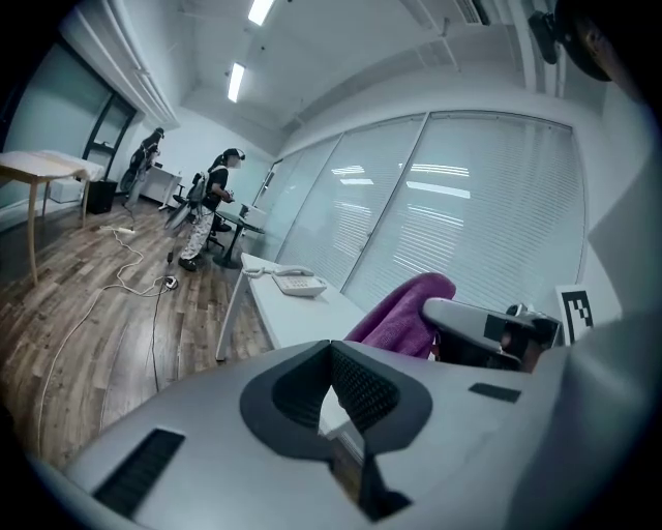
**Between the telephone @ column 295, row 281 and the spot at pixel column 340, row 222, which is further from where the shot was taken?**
The spot at pixel column 340, row 222.

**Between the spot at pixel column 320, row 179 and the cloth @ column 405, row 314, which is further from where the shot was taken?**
The spot at pixel column 320, row 179.

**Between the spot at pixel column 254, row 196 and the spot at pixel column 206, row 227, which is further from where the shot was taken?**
The spot at pixel column 254, row 196.

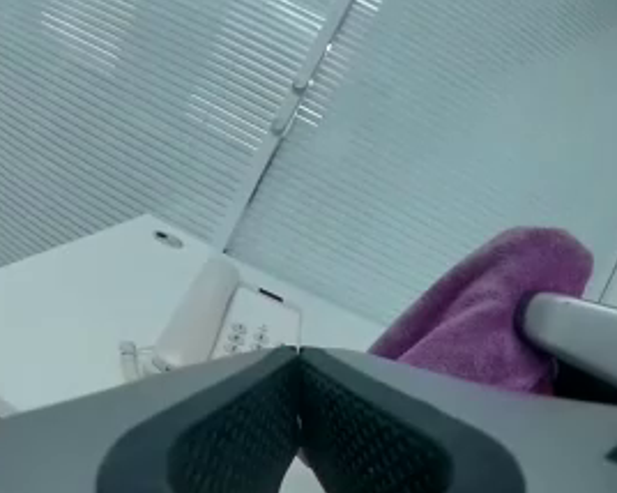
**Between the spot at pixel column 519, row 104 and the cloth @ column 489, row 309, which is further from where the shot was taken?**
The spot at pixel column 519, row 104.

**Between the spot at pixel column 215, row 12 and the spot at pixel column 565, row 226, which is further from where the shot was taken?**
The spot at pixel column 565, row 226.

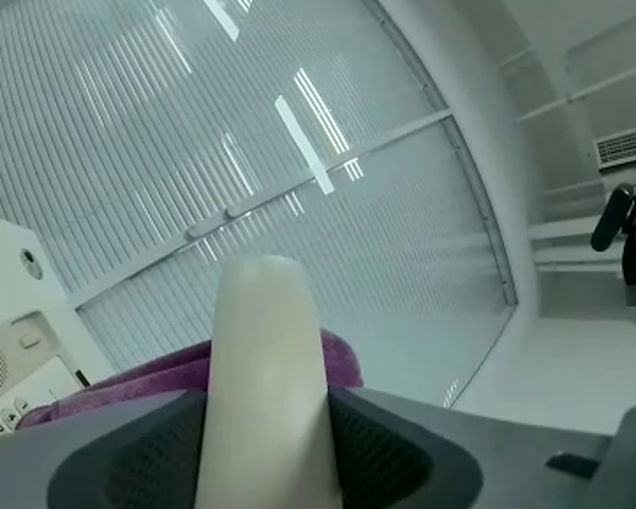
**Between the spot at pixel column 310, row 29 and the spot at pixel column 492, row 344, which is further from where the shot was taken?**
The spot at pixel column 492, row 344.

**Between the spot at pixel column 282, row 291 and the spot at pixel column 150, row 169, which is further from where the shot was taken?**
The spot at pixel column 150, row 169.

